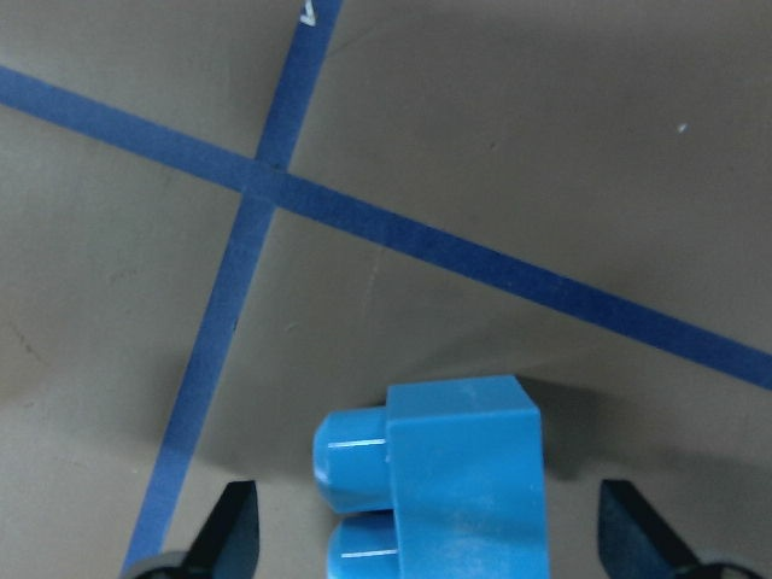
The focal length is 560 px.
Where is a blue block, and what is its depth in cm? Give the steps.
Position in the image: (446, 458)
Opposite edges: (320, 488), (543, 476)
Apparent size = sqrt((543 - 320)^2 + (488 - 476)^2) = 223 px
Physical size: about 5.8 cm
Depth = focal length * physical size / apparent size = 560 * 5.8 / 223 = 14.6 cm
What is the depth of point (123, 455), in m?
0.171
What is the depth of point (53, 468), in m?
0.172
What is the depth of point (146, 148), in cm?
15.9
